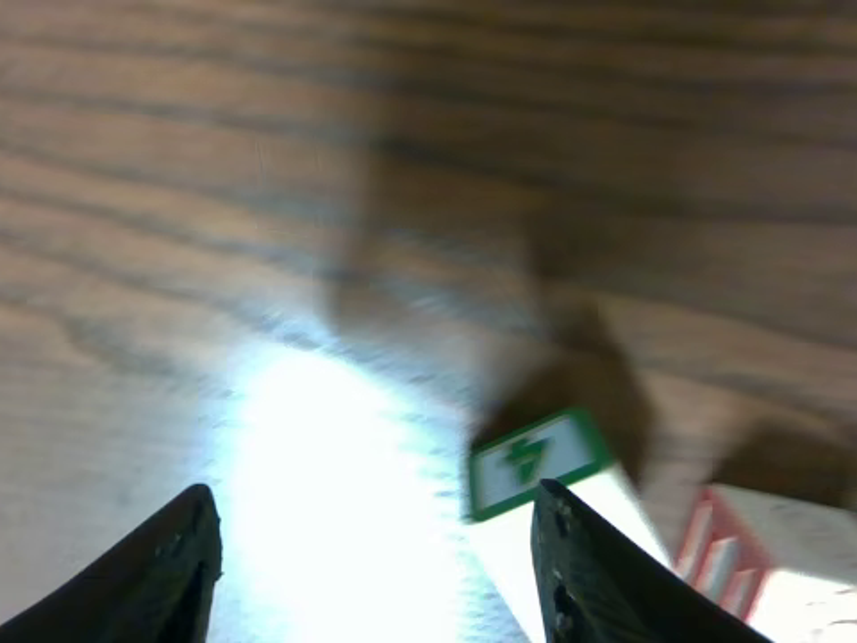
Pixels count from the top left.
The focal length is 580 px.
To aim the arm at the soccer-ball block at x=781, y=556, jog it 8cm right and 1cm down.
